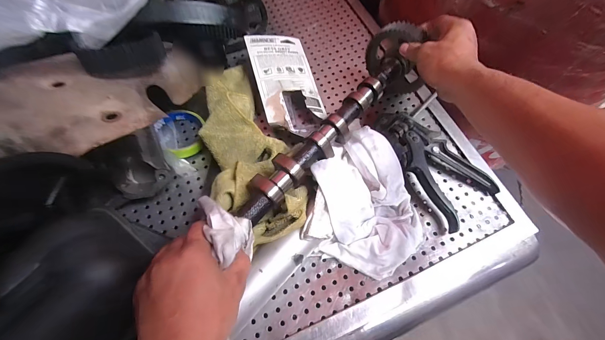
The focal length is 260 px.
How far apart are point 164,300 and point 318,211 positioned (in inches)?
6.99

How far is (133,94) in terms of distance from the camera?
0.906ft

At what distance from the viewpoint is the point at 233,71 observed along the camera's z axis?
0.481m

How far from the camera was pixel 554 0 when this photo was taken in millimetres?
367

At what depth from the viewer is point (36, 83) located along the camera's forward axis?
10.60 inches

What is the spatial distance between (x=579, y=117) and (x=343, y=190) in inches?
8.48

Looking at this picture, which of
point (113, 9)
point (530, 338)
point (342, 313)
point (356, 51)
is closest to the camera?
point (113, 9)

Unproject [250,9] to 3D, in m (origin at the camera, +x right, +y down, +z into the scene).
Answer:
(-0.106, -0.326, 0.527)

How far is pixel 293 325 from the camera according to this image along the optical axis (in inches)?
12.87

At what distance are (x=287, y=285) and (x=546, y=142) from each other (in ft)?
1.038

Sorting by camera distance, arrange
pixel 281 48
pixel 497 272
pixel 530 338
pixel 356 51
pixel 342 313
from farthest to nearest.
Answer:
pixel 530 338
pixel 356 51
pixel 281 48
pixel 497 272
pixel 342 313

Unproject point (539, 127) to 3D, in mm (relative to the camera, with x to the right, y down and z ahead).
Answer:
(199, -36, 219)

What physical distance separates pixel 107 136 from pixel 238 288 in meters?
0.184

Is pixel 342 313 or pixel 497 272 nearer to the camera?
pixel 342 313

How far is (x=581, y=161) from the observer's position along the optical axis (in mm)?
189

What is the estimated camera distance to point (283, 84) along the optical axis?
1.478 ft

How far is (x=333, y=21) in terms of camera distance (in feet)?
1.832

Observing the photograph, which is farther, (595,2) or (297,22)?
(297,22)

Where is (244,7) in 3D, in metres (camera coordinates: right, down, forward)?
(-0.117, -0.325, 0.521)

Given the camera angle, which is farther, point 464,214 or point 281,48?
point 281,48

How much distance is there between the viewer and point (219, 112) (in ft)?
1.345

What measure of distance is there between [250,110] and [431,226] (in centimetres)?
34.3

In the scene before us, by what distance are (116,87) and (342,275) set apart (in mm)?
354
